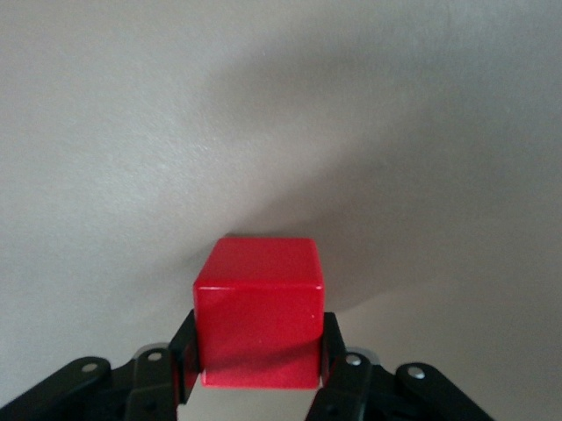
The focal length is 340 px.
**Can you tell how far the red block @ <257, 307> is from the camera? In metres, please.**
0.13 m

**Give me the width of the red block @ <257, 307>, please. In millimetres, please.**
51 mm

